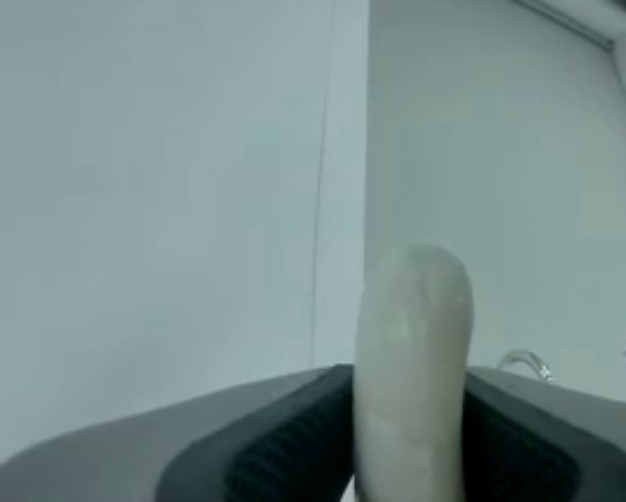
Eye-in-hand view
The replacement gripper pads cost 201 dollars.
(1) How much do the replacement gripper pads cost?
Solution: They cost 201 dollars.
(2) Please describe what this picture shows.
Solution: A gripper with dark, textured pads holds a pale, rounded, elongated object in front of plain light-coloured walls, with a shiny curved piece visible behind it on the right.
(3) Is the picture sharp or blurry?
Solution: Somewhat blurry
(4) Find which of the point seen at x=417, y=417 and the surface at x=376, y=222 lies farther from the camera.
Solution: The surface at x=376, y=222.
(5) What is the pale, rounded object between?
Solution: The gripper's dark jaws
(6) the surface at x=357, y=288 or the surface at x=601, y=369 nearer to camera
Solution: The surface at x=357, y=288.
